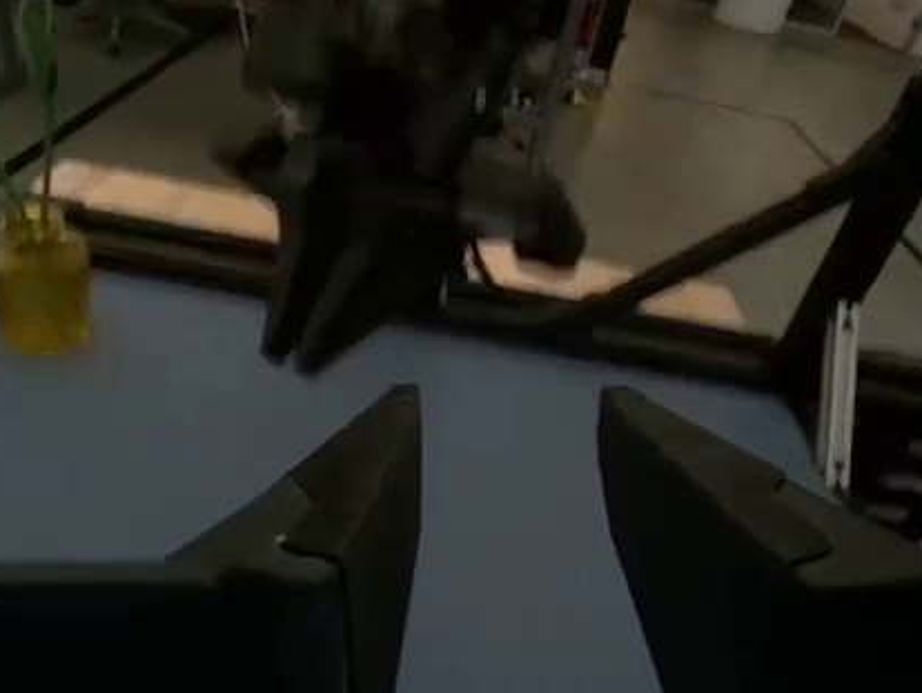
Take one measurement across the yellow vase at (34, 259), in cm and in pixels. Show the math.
True size ≈ 11.1 cm
Endpoints: (34, 203), (34, 353)
Apparent size = 353 - 203 = 150 px
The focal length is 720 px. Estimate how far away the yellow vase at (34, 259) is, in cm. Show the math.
Distance from the camera = focal length · true size / apparent size = 720 · 11.1 / 150 = 53.3 cm
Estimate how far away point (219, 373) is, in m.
0.556
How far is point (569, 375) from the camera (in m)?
0.632
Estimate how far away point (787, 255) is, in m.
2.850
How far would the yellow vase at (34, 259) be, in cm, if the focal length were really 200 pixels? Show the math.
Distance from the camera = focal length · true size / apparent size = 200 · 11.1 / 150 = 14.8 cm
